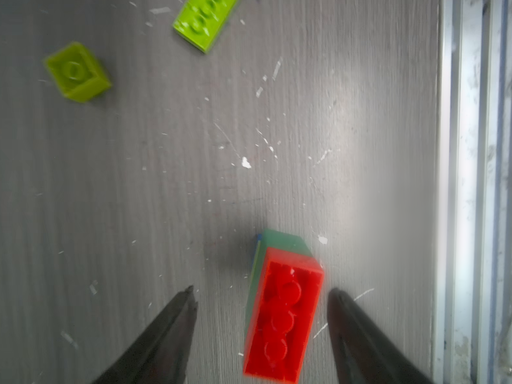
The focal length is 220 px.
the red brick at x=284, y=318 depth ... 12 centimetres
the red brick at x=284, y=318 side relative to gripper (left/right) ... right
